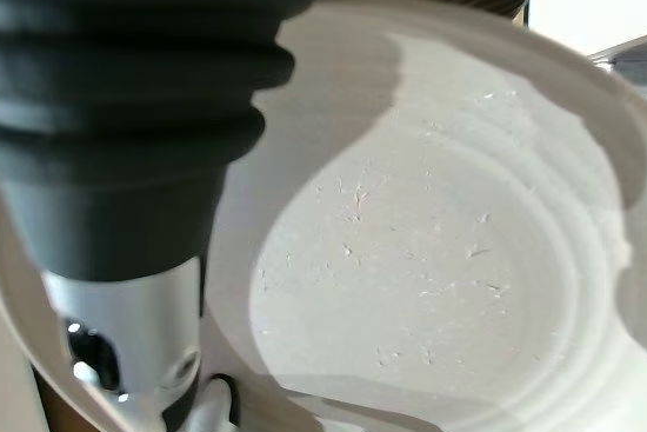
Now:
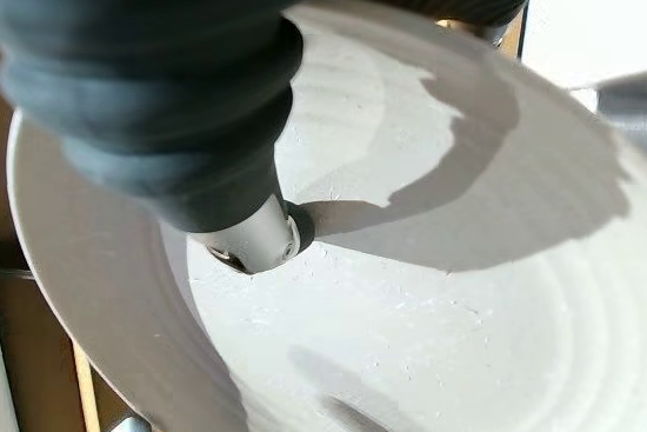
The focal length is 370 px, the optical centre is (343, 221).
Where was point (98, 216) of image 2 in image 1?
hidden
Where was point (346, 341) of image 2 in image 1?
[361, 338]
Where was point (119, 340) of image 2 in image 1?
hidden
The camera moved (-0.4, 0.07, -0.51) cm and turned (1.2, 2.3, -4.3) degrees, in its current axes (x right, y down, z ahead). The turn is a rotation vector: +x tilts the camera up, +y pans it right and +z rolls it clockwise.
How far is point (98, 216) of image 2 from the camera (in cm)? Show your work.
Match in image 1: hidden, so can't triangulate
Estimated depth ≈ 15.0 cm
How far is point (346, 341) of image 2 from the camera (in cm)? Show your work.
Match in image 1: (361, 338)
Lens distortion: small
With the camera's turn undone = (361, 338) rotated by (-1.2, -2.3, 4.3) degrees = (337, 347)
Disparity in x = 337 − 346 = -9 px, too small to triangulate
Estimated depth ≈ 15.8 cm
